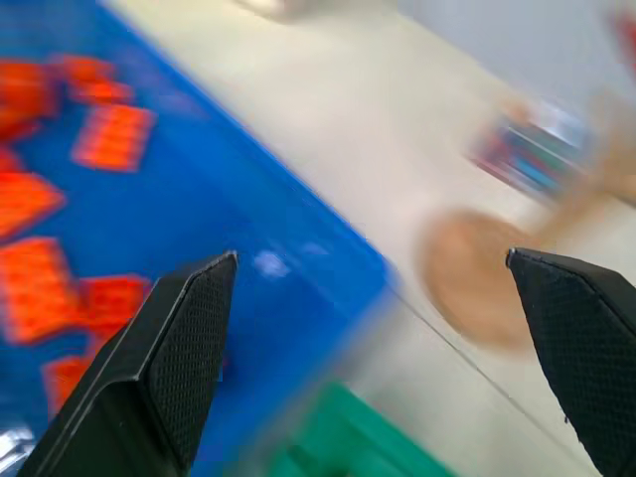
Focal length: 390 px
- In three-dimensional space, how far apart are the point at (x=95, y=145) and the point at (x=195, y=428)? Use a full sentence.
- In the real scene, the point at (x=95, y=145) and the point at (x=195, y=428) are separated by 11.0 inches, point to point.
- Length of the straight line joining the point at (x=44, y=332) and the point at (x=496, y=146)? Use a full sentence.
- Going straight from the point at (x=44, y=332) to the point at (x=496, y=146) covers 16.4 inches.
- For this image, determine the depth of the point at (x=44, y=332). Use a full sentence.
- The point at (x=44, y=332) appears at a camera distance of 8.0 inches.
